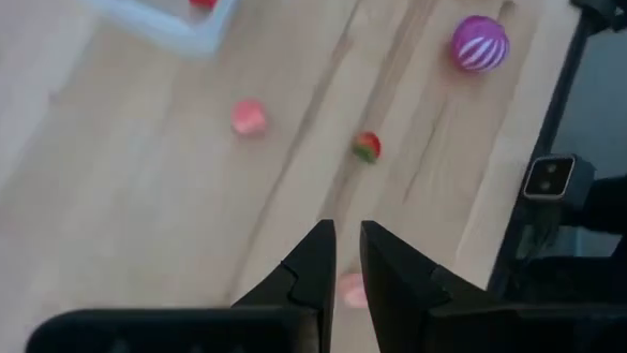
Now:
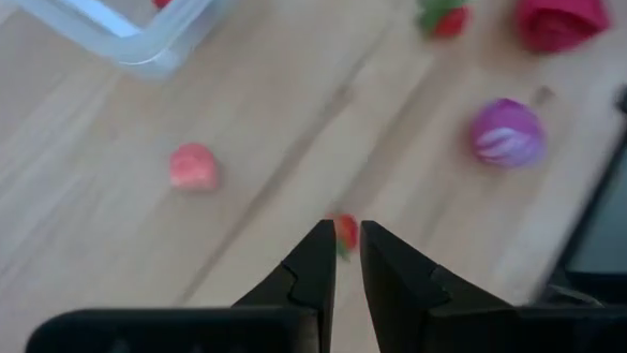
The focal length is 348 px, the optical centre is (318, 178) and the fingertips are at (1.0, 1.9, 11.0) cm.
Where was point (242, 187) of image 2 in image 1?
[285, 130]
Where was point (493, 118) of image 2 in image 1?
[467, 33]
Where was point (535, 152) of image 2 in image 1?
[506, 55]
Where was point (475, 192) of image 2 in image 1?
[462, 99]
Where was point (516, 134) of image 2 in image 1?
[486, 41]
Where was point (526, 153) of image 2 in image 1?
[499, 57]
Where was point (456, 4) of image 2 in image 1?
out of view
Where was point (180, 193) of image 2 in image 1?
[241, 140]
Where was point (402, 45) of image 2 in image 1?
out of view
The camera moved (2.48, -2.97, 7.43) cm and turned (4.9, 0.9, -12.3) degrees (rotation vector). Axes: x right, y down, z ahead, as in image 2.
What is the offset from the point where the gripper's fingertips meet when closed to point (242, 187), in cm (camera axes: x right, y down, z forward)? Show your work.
Match in image 1: (285, 130)
Lens distortion: small
Corrected for the turn = (285, 130) rotated by (-4.9, -0.9, 12.3) degrees = (288, 153)
Shift in x = 288 - 242 = 46 px
Pixels from centre = 288 - 318 = -30 px
Depth = (focal length * move right - pixels from centre * move ahead) / shift = (348 * 2.48 - (-30) * 7.43) / 46 = (863.04 - (-222.9)) / 46 = 1085.94 / 46 = 23.6 cm
Right of the camera = (x - centre x) * depth / focal length = (242 - 318) * 23.6 / 348 = -5.2 cm
Down from the camera = (y - centre y) * depth / focal length = (187 - 178) * 23.6 / 348 = 0.6 cm
Offset = (right, down, depth) - fingertips = (-5.2, 0.6, 23.6) - (1.0, 1.9, 11.0) = (-6.2, -1.3, 12.6) cm
If I closed now, would that point be between the fingertips? no
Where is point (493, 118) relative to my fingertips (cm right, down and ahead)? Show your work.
Match in image 1: (467, 33)
Lens distortion: small
Corrected for the turn = (467, 33) rotated by (-4.9, -0.9, 12.3) degrees = (480, 100)
Shift in y = 100 - 118 = -18 px
Pixels from centre = 100 - 178 = -78 px
Depth = (focal length * move down - pixels from centre * move ahead) / shift = (348 * (-2.97) - (-78) * 7.43) / (-18) = (-1033.56 - (-579.54)) / (-18) = -454.02 / (-18) = 25.2 cm
Right of the camera = (x - centre x) * depth / focal length = (493 - 318) * 25.2 / 348 = 12.7 cm
Down from the camera = (y - centre y) * depth / focal length = (118 - 178) * 25.2 / 348 = -4.3 cm
Offset = (right, down, depth) - fingertips = (12.7, -4.3, 25.2) - (1.0, 1.9, 11.0) = (11.7, -6.2, 14.2) cm
If I closed now, would that point be between the fingertips? no
